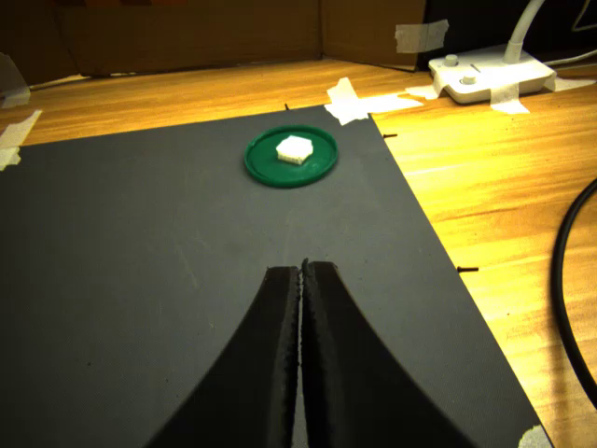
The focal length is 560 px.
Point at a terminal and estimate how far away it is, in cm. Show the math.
Pixel: (294, 148)
Opposite edges: (278, 145), (311, 153)
Apparent size = sqrt((311 - 278)^2 + (153 - 145)^2) = 34 px
True size: about 2.7 cm
Distance = focal length * true size / apparent size = 560 * 2.7 / 34 = 44.5 cm
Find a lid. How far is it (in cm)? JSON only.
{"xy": [321, 156], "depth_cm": 42.1}
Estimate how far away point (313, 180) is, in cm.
40.5
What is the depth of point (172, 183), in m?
0.421
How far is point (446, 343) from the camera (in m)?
0.299
